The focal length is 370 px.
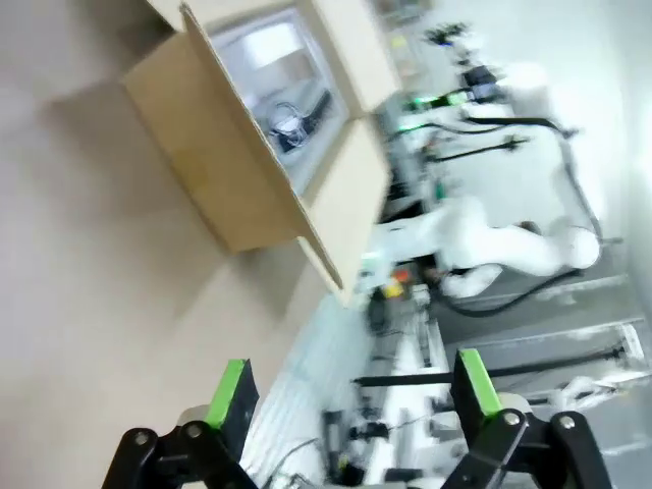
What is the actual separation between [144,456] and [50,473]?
231 mm

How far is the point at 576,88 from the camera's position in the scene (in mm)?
2374

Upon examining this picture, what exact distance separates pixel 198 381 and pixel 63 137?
0.920ft

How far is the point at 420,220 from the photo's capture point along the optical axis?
3.254 feet

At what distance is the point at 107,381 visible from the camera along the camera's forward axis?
27.0 cm

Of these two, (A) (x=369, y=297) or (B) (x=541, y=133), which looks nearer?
(A) (x=369, y=297)

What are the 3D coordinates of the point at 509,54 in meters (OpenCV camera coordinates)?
(1.501, -1.598, 2.466)

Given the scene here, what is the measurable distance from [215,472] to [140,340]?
274 mm

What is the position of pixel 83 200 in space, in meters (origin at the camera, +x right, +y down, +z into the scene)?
(-0.217, -0.045, 0.279)

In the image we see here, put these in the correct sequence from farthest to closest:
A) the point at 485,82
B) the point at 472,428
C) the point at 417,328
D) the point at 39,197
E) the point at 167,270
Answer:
the point at 417,328, the point at 485,82, the point at 167,270, the point at 39,197, the point at 472,428

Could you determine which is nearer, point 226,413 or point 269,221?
point 226,413

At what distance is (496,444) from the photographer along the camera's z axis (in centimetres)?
8.1

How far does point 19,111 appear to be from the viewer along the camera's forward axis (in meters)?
0.22

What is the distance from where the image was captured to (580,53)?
218.6 cm

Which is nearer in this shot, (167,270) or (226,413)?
(226,413)

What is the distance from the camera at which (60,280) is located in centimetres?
25.0

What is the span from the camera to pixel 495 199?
3.40 meters

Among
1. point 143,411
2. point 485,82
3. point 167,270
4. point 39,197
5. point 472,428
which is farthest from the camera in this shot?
point 485,82

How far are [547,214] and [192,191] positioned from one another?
3780 mm

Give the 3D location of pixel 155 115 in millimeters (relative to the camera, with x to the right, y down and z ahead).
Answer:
(-182, -144, 348)

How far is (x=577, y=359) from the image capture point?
0.60 meters

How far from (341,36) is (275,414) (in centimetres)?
70.1

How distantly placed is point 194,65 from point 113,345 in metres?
0.27
